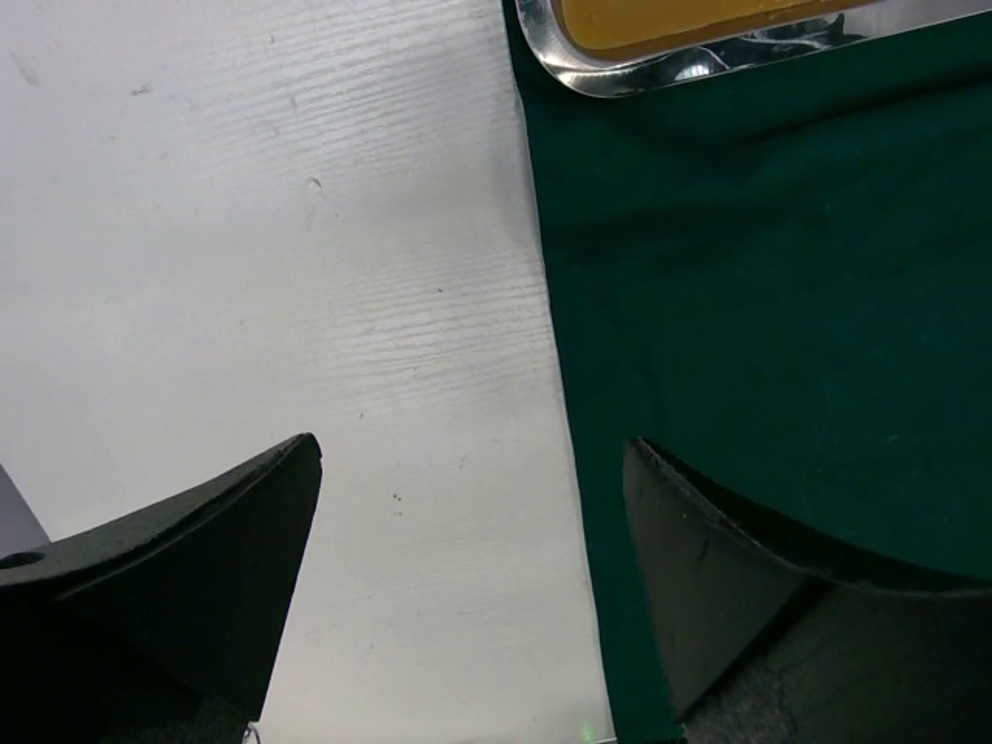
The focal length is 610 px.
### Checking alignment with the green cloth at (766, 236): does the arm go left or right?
Right.

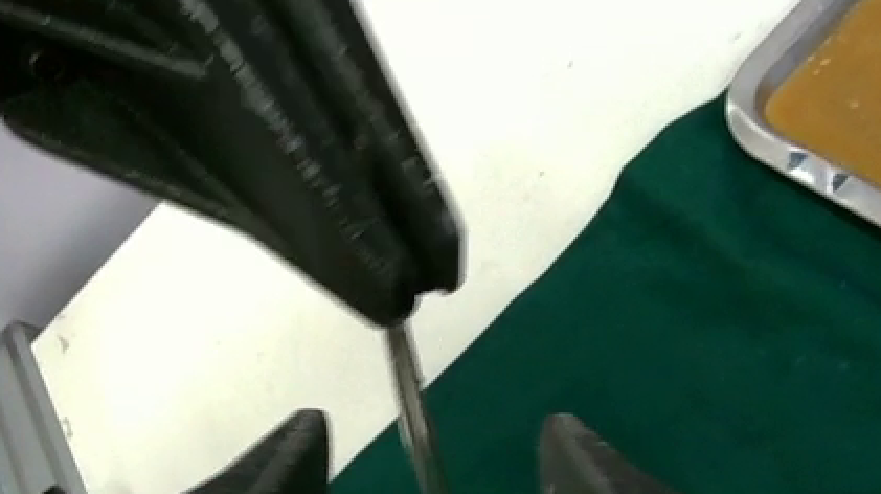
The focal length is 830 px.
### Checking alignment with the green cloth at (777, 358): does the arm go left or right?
Right.

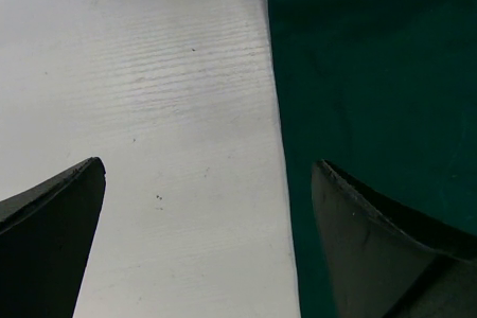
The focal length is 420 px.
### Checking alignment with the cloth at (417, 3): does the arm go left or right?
Right.

